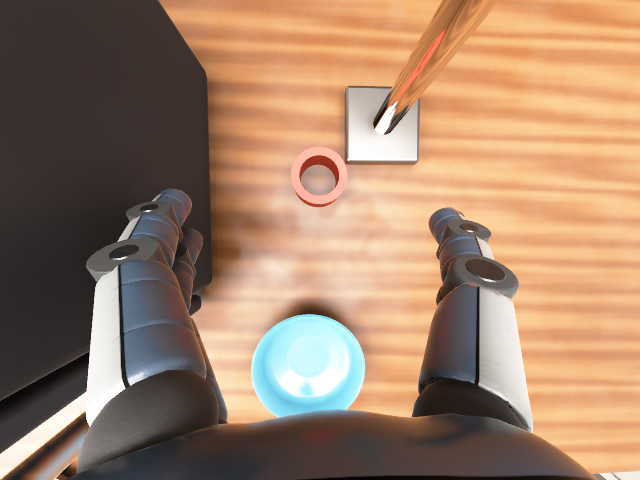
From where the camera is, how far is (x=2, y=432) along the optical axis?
0.071 meters

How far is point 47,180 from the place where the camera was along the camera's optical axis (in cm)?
7.9

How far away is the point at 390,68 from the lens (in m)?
0.216

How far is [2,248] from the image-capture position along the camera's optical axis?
6.8 centimetres

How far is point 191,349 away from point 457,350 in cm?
6.1

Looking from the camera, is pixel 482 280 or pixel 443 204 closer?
pixel 482 280

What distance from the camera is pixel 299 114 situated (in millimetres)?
215

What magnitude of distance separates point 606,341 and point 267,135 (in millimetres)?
410

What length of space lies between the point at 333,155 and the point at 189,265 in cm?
13.9

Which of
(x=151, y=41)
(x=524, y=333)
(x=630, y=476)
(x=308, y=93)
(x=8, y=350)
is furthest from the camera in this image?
(x=630, y=476)

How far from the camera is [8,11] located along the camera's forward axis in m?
0.069

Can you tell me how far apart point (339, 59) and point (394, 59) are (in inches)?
2.08

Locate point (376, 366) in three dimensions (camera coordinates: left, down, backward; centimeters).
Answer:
(-5.8, 12.9, -23.0)

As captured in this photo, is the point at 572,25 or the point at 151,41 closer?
the point at 151,41

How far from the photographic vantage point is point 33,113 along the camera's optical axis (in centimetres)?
7.6

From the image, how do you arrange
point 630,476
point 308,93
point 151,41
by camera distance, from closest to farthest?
point 151,41
point 308,93
point 630,476

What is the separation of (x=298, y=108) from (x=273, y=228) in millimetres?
117

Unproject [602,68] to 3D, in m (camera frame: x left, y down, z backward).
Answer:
(-0.282, -0.171, -0.225)

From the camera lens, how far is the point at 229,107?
21.2cm

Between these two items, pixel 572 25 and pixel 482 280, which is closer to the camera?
pixel 482 280

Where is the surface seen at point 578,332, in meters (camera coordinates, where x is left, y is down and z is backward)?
(-0.272, 0.097, -0.237)

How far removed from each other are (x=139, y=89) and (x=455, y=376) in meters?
0.185

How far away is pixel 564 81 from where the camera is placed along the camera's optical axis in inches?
8.82
